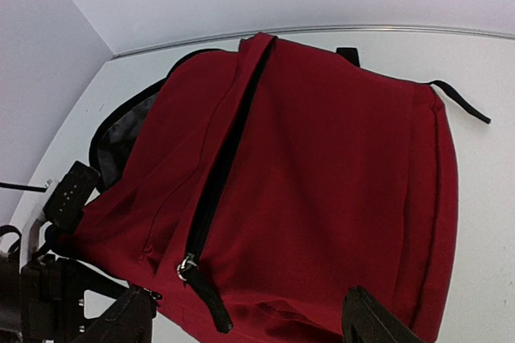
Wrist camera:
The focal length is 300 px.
If someone meant to list the black zip @ column 219, row 171 and the thin black strap @ column 459, row 101 from left to right but mistakenly went right to left, which would they name first, the thin black strap @ column 459, row 101 or the black zip @ column 219, row 171?
Answer:
the thin black strap
If an outpainting tool extended the scene outward past the black zip @ column 219, row 171, away from the thin black strap @ column 459, row 101, which border would grow, right or left?
Answer:
left
If the thin black strap @ column 459, row 101 and the black zip @ column 219, row 171 were lined up directly in front of the lens without changing how far each is from it, which would be at least partly hidden, the black zip @ column 219, row 171 or the thin black strap @ column 459, row 101?
Answer:
the thin black strap
If they were matching objects, which would take up more pixels in this wrist-camera shot, the black zip @ column 219, row 171 or the thin black strap @ column 459, row 101?
Answer:
the black zip
